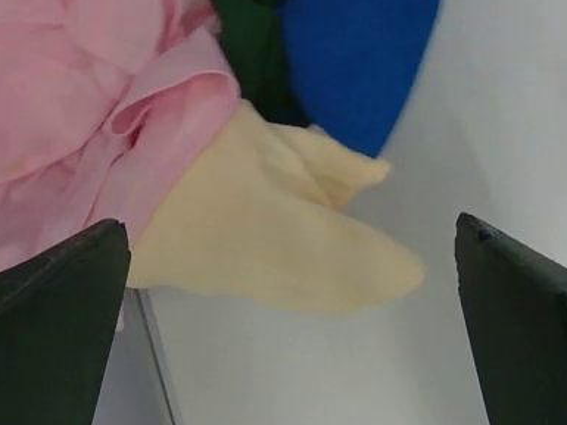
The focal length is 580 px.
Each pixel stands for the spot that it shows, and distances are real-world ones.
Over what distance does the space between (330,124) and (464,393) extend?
0.754 feet

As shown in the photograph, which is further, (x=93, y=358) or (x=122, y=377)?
(x=122, y=377)

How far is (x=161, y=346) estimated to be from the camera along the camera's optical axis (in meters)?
0.515

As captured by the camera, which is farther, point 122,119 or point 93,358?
point 122,119

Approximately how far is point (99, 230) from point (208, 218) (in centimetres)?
12.0

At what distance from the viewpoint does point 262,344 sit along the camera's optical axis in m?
0.470

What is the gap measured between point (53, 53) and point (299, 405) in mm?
327

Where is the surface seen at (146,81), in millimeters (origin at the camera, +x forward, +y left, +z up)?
(278, 67, 65)

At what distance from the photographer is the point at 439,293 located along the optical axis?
408 millimetres

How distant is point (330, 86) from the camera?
10.90 inches

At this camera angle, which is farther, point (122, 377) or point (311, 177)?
point (122, 377)

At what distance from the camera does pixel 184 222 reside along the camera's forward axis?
25.8cm

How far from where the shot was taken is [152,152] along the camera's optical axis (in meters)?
0.273

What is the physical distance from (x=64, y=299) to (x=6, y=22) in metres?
0.386

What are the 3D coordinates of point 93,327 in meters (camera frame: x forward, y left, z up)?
(0.126, 0.041, -0.024)

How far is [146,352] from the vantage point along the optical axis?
52.8cm

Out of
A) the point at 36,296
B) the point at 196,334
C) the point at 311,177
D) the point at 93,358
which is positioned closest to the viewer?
the point at 36,296

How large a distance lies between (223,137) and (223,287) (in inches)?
2.71

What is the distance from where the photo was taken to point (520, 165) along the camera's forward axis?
38.2 centimetres

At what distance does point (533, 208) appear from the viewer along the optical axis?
0.379 metres

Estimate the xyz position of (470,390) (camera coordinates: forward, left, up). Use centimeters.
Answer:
(40.0, -12.6, -12.0)

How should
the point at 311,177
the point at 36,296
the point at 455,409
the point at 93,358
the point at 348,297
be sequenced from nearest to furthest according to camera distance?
the point at 36,296 < the point at 93,358 < the point at 311,177 < the point at 348,297 < the point at 455,409

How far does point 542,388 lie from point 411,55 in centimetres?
19.6
